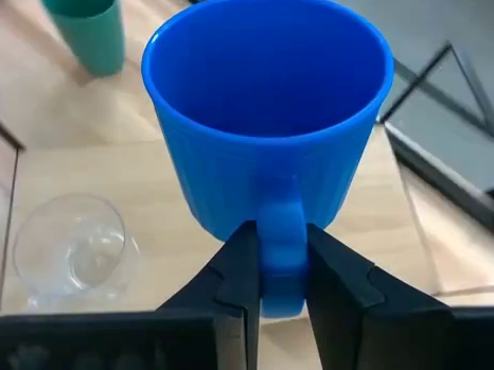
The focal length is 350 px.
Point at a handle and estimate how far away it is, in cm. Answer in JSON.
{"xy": [281, 219], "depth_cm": 9.6}
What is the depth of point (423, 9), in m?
1.844
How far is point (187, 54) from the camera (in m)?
0.145
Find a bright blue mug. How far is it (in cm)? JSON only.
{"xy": [267, 64], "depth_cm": 16.5}
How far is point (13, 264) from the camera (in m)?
0.302
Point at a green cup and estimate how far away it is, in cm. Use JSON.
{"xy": [83, 9], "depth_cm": 40.2}
